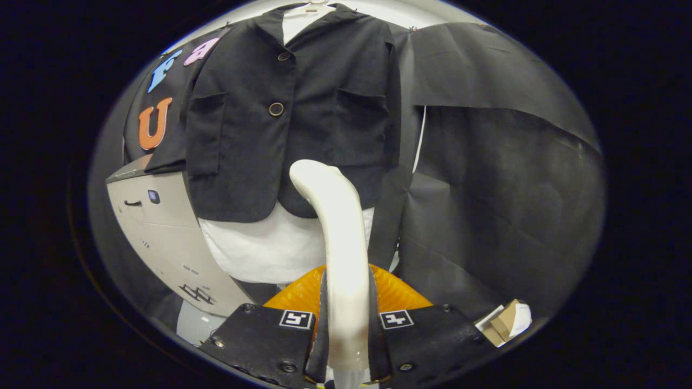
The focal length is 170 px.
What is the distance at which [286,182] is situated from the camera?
264mm

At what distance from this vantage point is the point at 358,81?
241 mm

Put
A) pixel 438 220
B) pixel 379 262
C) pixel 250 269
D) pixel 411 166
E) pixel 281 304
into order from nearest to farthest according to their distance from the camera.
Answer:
1. pixel 281 304
2. pixel 250 269
3. pixel 438 220
4. pixel 411 166
5. pixel 379 262

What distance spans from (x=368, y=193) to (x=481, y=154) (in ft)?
1.735

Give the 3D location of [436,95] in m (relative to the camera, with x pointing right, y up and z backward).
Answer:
(0.364, 0.499, -0.551)

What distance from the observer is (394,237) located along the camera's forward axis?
1.014 meters

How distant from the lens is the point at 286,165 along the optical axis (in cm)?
25.6

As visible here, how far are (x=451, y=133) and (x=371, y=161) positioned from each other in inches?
22.68

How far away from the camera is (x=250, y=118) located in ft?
0.680

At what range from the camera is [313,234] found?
30.8 cm

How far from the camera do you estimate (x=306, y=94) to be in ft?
0.737

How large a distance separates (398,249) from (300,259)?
0.847 meters

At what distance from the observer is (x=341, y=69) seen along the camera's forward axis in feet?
0.727

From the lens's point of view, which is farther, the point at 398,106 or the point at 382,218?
the point at 382,218

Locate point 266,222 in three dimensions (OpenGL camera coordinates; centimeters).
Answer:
(-14.2, -5.1, -26.8)

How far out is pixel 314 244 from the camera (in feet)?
1.026

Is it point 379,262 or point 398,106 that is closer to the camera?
point 398,106

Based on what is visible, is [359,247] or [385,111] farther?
[385,111]

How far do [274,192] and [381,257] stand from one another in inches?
38.27

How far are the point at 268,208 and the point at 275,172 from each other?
6.5 centimetres

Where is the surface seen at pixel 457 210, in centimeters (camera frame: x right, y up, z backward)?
(48.2, -7.3, -68.3)

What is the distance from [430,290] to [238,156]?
1108mm

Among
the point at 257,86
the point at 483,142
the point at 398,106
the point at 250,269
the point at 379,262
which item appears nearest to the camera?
the point at 257,86
